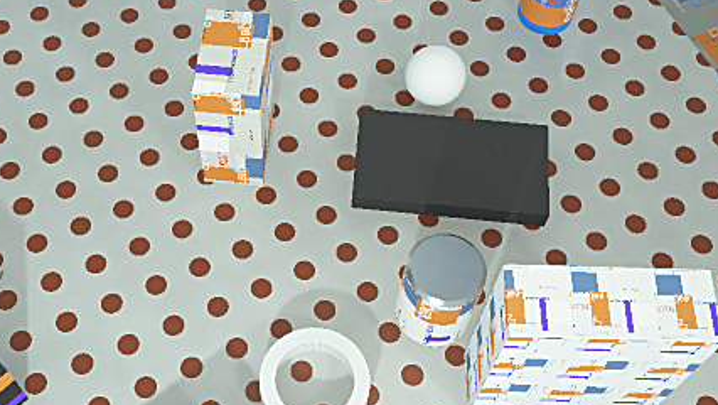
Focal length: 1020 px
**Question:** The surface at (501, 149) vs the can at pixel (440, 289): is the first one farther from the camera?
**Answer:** Yes.

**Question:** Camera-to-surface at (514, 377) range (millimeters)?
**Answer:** 892 millimetres.

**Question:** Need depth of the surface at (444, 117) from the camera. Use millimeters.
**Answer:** 1120 millimetres.

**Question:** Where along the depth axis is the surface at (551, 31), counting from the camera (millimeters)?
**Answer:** 1209 millimetres.

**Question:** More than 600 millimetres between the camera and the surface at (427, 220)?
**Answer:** Yes.

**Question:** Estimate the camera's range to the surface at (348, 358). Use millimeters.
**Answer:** 985 millimetres.

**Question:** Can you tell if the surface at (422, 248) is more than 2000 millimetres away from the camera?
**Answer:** No.

